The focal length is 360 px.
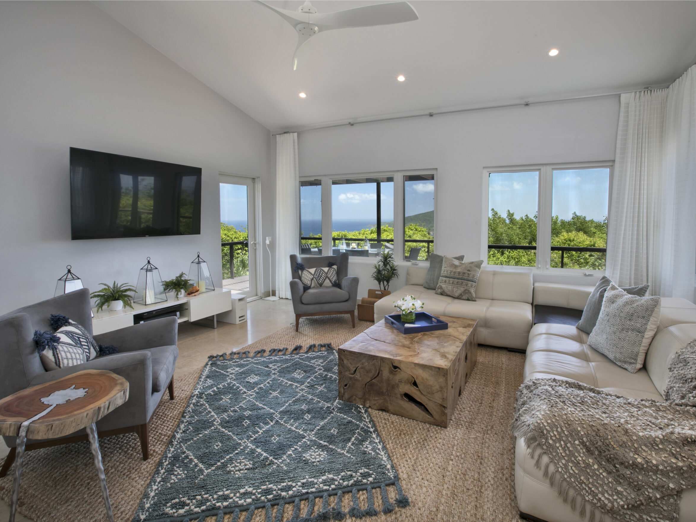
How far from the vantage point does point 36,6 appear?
3185mm

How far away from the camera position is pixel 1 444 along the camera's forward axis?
2.24 m

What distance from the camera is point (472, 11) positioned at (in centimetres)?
304

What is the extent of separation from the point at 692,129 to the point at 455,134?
7.69 ft

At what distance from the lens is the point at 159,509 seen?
168 cm

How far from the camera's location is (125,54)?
3.91m

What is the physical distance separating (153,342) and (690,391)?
10.2 ft

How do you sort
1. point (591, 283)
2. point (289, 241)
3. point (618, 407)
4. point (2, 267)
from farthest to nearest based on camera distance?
1. point (289, 241)
2. point (591, 283)
3. point (2, 267)
4. point (618, 407)

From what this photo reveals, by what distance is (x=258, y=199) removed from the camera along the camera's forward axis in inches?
234

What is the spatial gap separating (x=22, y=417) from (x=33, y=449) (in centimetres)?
69

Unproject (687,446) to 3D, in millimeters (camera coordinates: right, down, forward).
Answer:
(1308, 714, 1347)

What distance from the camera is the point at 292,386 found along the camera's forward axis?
2.83 meters

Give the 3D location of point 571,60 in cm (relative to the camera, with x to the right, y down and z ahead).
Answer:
(219, -196, 345)

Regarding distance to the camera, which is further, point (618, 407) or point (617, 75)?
point (617, 75)

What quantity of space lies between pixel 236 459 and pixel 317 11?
3324 mm

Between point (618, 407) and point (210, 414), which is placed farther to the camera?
point (210, 414)

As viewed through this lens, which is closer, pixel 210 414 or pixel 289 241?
pixel 210 414

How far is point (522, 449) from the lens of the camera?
5.16 feet

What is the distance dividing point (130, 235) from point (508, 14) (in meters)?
4.18

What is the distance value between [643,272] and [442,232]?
2.24 m

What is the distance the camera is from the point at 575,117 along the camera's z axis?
4.03 metres

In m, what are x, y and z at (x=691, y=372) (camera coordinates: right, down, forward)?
(1.62, 0.52, 1.64)

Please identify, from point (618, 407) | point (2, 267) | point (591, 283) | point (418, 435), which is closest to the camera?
point (618, 407)
